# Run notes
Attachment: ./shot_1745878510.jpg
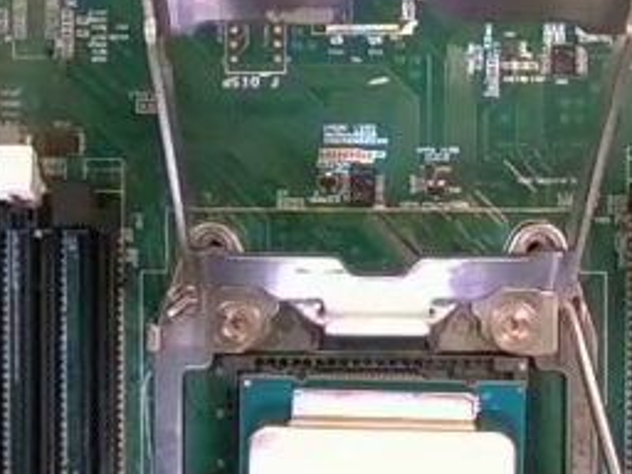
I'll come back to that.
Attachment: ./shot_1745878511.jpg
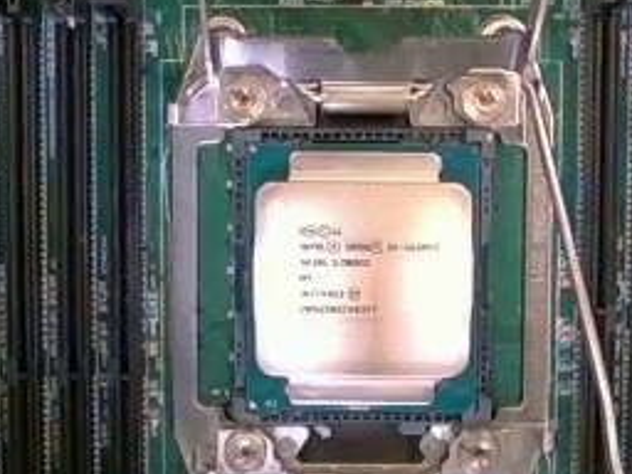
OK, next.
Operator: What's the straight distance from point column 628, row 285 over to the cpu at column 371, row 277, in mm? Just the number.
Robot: 52
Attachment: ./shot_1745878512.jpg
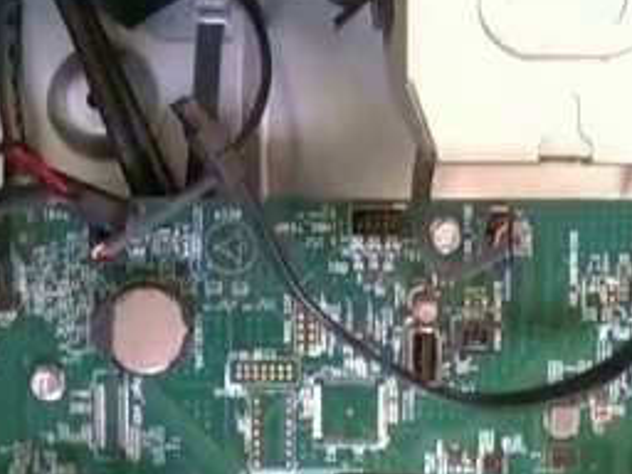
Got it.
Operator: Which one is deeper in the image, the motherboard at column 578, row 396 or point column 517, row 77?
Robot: motherboard at column 578, row 396
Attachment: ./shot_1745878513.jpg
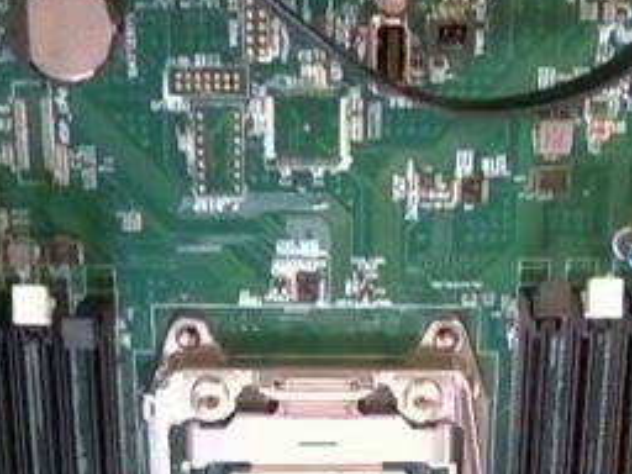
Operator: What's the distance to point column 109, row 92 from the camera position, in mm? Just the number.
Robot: 201
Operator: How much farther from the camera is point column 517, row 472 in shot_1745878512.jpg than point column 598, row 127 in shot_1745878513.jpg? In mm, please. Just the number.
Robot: 34
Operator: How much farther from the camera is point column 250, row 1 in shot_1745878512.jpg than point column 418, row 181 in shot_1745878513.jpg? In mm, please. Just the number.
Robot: 34
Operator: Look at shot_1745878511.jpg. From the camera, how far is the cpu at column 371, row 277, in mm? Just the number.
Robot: 190
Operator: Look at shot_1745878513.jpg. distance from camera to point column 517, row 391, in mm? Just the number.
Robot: 214
